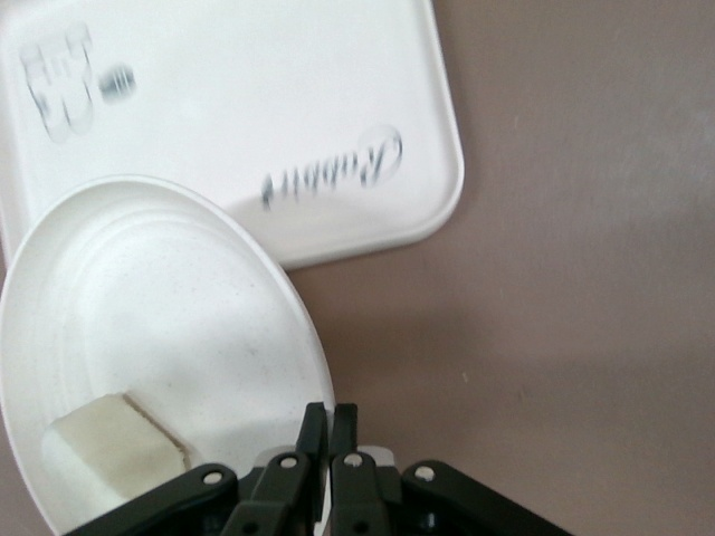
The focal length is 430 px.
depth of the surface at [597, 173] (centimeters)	20.8
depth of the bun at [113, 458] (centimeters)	19.0
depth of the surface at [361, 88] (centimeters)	23.6
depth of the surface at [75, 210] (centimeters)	17.9
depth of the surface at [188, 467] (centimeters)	19.7
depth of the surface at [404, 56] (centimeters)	23.0
